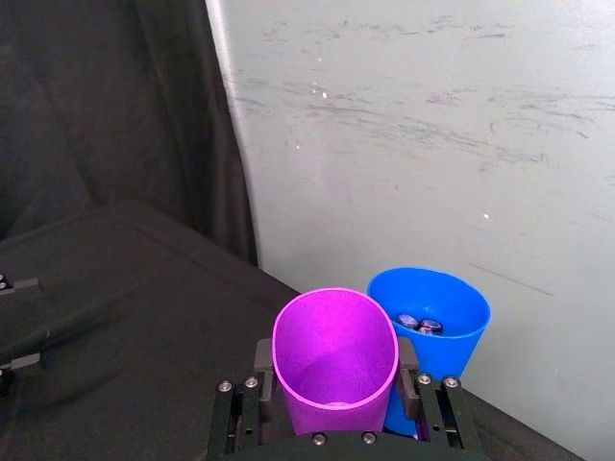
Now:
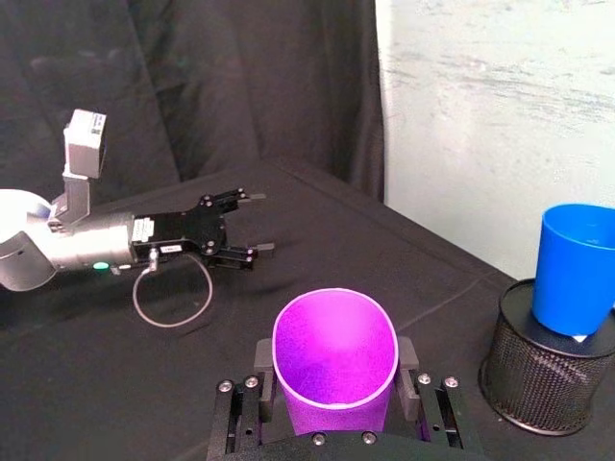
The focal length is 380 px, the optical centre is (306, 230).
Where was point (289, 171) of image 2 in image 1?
[127, 219]
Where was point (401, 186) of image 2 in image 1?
[268, 218]
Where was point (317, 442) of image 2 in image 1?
on the gripper
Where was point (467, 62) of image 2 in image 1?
[309, 90]
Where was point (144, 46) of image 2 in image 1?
out of view
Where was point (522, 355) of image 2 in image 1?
out of view
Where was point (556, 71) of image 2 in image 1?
[389, 99]
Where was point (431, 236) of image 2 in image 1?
[280, 288]
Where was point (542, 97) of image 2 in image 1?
[381, 124]
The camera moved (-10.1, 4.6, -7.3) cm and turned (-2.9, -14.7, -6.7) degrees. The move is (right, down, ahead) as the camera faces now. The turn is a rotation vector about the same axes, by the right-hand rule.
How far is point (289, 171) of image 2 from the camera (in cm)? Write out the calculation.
Match in image 1: (127, 219)
Lens distortion: small
Corrected for the turn = (127, 219) rotated by (2.9, 14.7, 6.7) degrees = (238, 187)
Shift in x = 238 - 289 = -51 px
Pixels from centre = 238 - 306 = -68 px
Depth = (focal length * move right - pixels from centre * move ahead) / shift = (380 * (-10.1) - (-68) * (-7.3)) / (-51) = (-3838 - 496.4) / (-51) = -4334.4 / (-51) = 85.0 cm
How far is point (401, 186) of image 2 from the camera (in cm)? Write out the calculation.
Match in image 1: (268, 218)
Lens distortion: small
Corrected for the turn = (268, 218) rotated by (2.9, 14.7, 6.7) degrees = (369, 200)
Shift in x = 369 - 401 = -32 px
Pixels from centre = 369 - 306 = 63 px
Depth = (focal length * move right - pixels from centre * move ahead) / shift = (380 * (-10.1) - 63 * (-7.3)) / (-32) = (-3838 - (-459.9)) / (-32) = -3378.1 / (-32) = 105.6 cm
